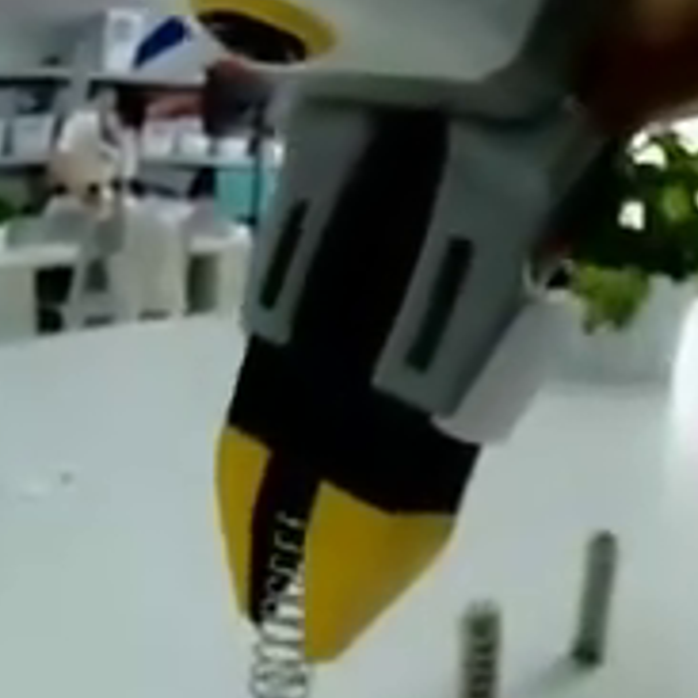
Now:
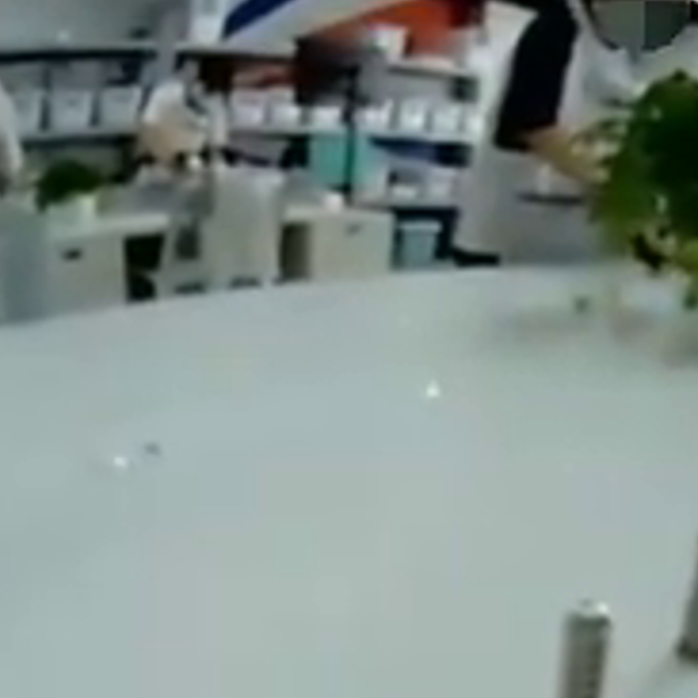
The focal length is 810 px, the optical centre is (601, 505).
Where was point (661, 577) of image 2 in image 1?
[553, 585]
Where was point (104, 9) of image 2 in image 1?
[18, 36]
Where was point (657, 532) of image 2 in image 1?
[549, 540]
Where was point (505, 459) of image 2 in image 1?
hidden
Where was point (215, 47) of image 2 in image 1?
[127, 76]
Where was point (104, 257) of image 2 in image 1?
[15, 289]
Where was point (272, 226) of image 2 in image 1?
[179, 258]
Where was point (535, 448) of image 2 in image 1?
hidden
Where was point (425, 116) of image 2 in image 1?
hidden
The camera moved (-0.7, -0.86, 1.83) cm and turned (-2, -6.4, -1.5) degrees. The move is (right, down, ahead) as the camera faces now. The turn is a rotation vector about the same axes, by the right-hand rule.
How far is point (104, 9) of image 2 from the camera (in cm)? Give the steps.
In image 1: (18, 36)
Lens distortion: too large to triangulate
Depth ≈ 321.8 cm
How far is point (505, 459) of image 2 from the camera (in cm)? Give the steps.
In image 1: hidden, so can't triangulate
Depth ≈ 53.7 cm
